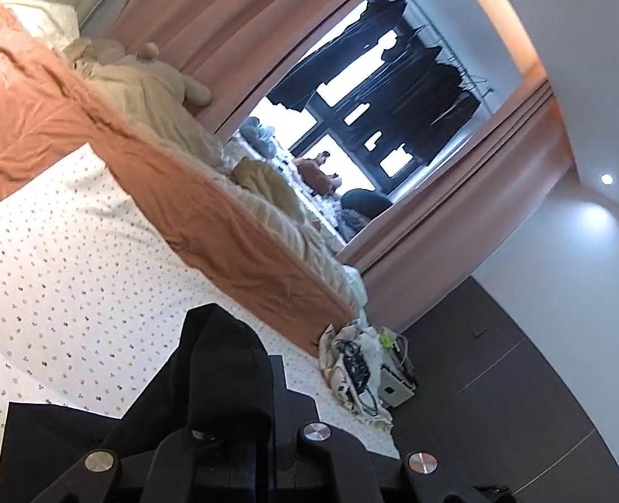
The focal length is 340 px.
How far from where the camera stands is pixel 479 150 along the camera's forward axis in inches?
66.64

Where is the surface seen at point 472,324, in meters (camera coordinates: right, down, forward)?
(1.034, 0.430, 1.964)

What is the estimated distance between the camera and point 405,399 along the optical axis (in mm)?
1856

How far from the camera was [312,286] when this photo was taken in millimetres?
1060

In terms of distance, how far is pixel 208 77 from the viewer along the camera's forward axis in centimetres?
136.1

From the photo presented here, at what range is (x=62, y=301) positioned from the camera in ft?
1.332

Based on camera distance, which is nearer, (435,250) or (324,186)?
(435,250)

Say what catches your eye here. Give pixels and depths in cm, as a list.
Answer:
- floral sheet (37, 290): 37.6 cm

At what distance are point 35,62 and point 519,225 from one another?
8.531ft

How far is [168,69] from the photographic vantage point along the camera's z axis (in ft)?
3.992

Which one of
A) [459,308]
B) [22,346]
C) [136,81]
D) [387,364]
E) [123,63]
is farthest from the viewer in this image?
[459,308]

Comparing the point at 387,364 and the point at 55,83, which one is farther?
the point at 387,364

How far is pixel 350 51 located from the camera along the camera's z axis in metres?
1.810

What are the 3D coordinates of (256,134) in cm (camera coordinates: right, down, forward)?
(-27.3, -63.6, 178.4)

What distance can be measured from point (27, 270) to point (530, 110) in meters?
2.352

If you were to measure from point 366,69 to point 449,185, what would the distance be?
1030 millimetres

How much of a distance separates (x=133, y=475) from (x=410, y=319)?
2244 millimetres

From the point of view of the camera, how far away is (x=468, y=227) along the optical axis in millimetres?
1922
